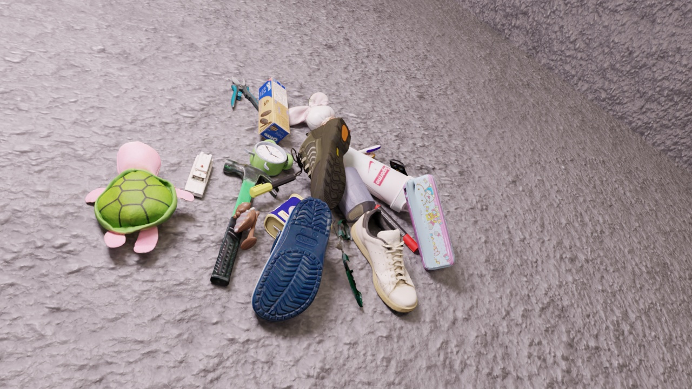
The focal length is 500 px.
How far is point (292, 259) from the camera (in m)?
0.889
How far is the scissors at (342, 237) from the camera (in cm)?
103.5
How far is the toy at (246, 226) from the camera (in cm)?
95.9
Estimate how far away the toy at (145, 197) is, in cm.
90.6
